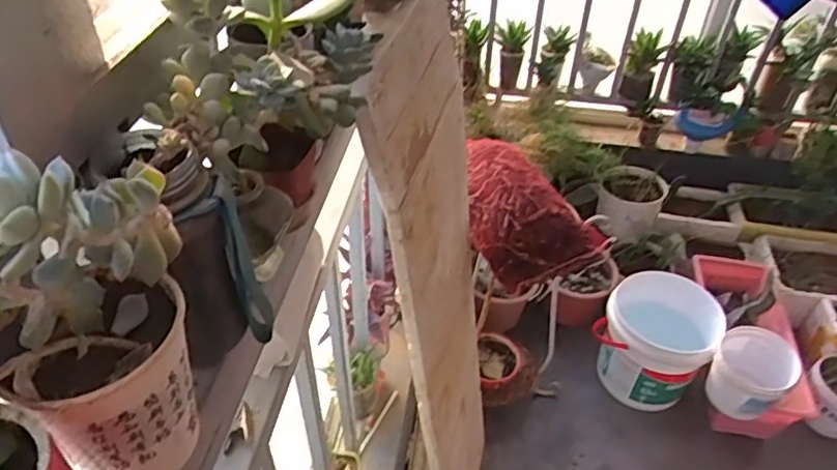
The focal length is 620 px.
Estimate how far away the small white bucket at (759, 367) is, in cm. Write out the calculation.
Opposite edges: (708, 373), (802, 372)
True span ≈ 20.9 cm
Apparent span = √((802 − 708)² + (373 − 372)²) = 94 px
Depth = focal length × true span / apparent span = 620 × 20.9 / 94 = 137.9 cm
